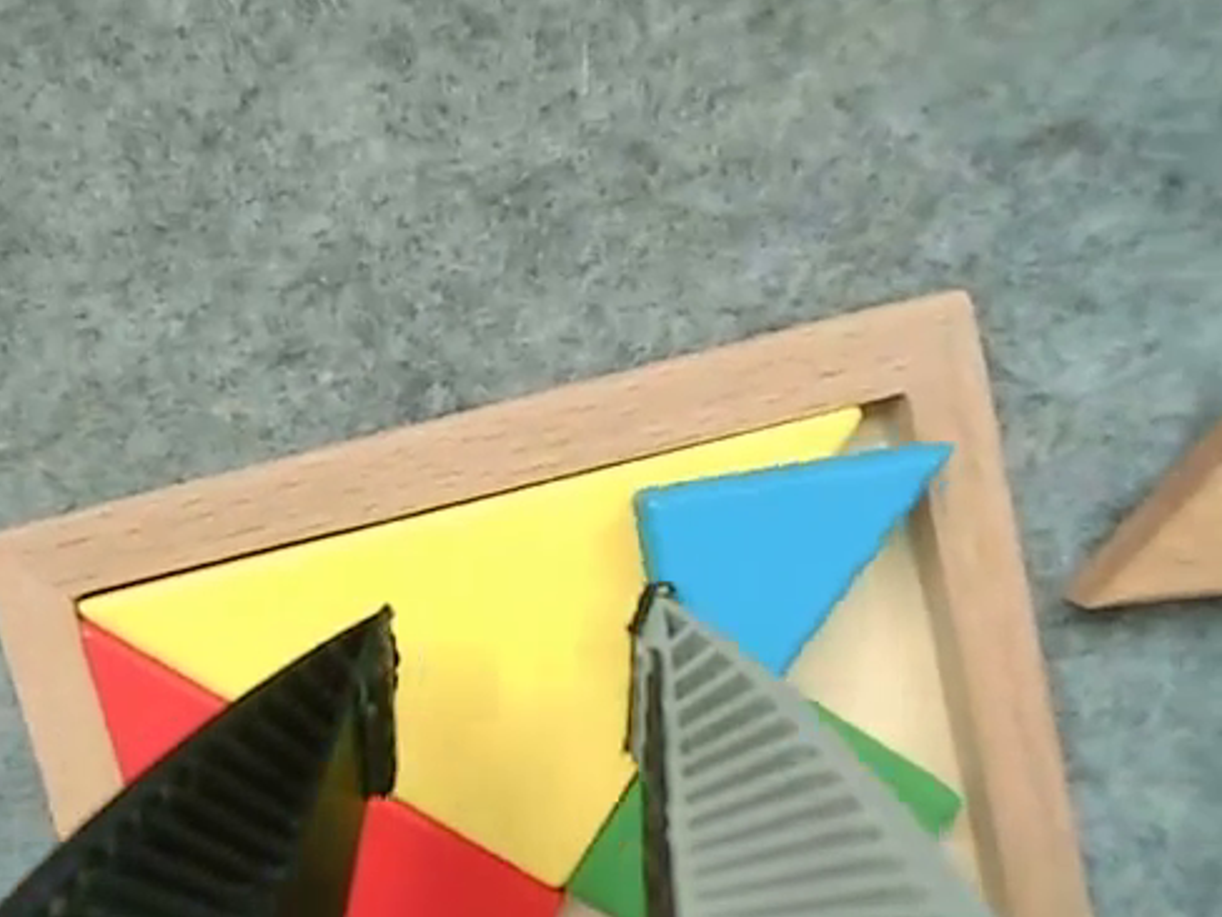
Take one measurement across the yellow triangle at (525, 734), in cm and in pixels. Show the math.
True size ≈ 4.8 cm
Edge pixels: (469, 504), (563, 884)
Size in the image = sqrt((563 - 469)^2 + (884 - 504)^2) = 391 px
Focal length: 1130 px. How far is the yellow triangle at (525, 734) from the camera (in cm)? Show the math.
Distance from the camera = focal length * true size / size in the image = 1130 * 4.8 / 391 = 13.9 cm
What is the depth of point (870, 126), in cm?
13.7
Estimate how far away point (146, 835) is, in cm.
9.2
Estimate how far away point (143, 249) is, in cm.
14.1
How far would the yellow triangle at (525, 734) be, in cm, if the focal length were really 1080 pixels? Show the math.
Distance from the camera = focal length * true size / size in the image = 1080 * 4.8 / 391 = 13.3 cm
